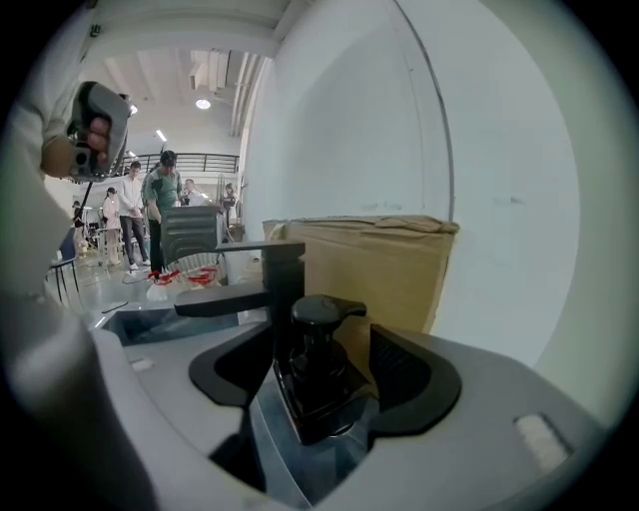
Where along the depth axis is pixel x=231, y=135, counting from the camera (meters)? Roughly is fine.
Roughly 5.10 m.
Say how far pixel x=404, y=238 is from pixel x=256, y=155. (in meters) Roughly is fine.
Roughly 1.46 m.
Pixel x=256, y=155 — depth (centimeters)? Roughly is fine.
Roughly 113 cm.
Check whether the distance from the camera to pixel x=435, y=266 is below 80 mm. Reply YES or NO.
NO.
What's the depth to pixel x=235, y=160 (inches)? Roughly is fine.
Roughly 219 in.
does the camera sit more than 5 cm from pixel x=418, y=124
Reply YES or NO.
YES.
